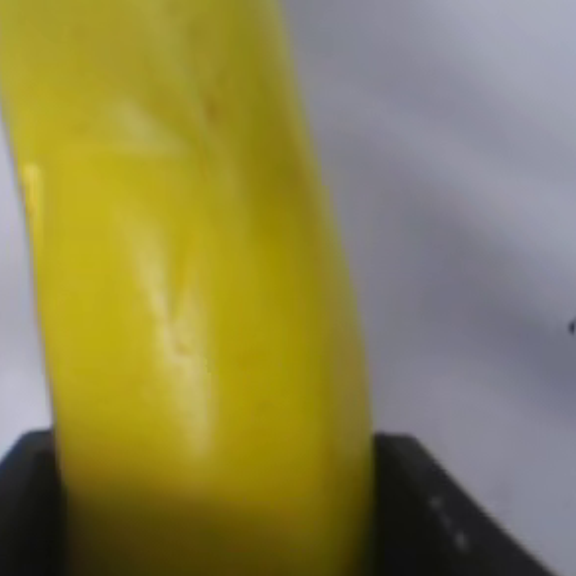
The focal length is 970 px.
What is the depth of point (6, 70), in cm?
10.7
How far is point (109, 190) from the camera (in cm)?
9.6
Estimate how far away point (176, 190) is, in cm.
9.4
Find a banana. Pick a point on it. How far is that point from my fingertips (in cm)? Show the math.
Where the fingertips would meet: at (217, 530), depth ≈ 12.0 cm
Banana: at (206, 363), depth ≈ 9.2 cm
Forward = object depth - fingertip depth = 9.2 - 12.0 = -2.8 cm
Right of the fingertips ≈ -0.2 cm
Down from the fingertips ≈ -2.4 cm
Total distance = √(forward² + right² + down²) = √((-2.8)² + (-0.2)² + (-2.4)²) = 3.7 cm
